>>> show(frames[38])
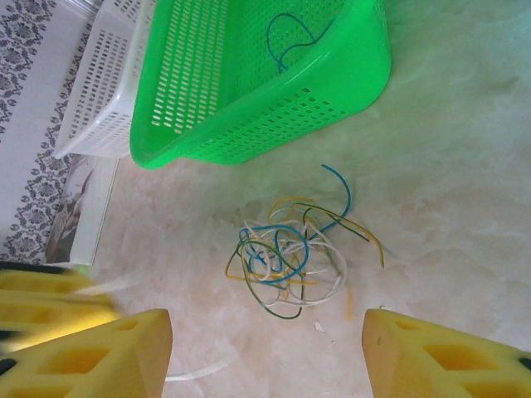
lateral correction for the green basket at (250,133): Left 0.012 m.
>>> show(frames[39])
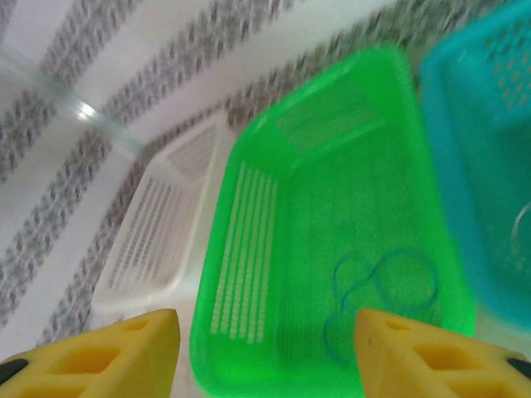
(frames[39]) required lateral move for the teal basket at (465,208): Right.
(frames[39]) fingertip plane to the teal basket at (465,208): 0.117 m.
